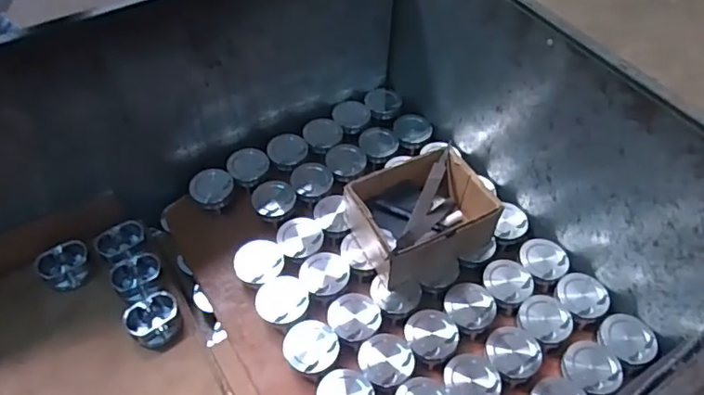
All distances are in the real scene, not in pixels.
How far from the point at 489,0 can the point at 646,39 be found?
4.037 feet

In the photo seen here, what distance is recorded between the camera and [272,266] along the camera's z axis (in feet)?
2.73

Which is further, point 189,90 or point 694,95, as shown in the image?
point 694,95

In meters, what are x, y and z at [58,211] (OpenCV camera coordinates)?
(-0.468, 0.023, 0.850)

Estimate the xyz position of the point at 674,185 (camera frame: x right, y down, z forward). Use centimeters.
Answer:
(38.6, -1.4, 63.7)

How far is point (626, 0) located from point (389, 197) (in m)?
1.39

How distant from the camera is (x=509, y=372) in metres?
0.73

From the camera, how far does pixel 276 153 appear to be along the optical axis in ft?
3.20

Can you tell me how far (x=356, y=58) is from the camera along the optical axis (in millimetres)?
982

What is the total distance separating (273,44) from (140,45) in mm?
211

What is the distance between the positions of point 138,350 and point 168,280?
0.381 ft

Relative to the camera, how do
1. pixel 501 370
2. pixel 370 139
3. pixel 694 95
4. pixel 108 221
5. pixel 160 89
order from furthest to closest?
pixel 694 95 > pixel 370 139 > pixel 108 221 > pixel 160 89 > pixel 501 370

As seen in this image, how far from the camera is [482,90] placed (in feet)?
2.80

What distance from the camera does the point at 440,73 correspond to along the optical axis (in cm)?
93.0

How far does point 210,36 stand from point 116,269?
39.1 cm

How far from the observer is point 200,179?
0.95 m

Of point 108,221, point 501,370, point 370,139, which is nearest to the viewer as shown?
point 501,370

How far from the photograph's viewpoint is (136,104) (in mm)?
801

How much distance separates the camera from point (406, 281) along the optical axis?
2.674 ft

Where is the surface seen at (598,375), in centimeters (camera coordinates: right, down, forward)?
(33.4, 24.1, 72.2)

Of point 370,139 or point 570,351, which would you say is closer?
point 570,351

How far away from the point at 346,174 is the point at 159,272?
1.189ft

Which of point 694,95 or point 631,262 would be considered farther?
point 694,95
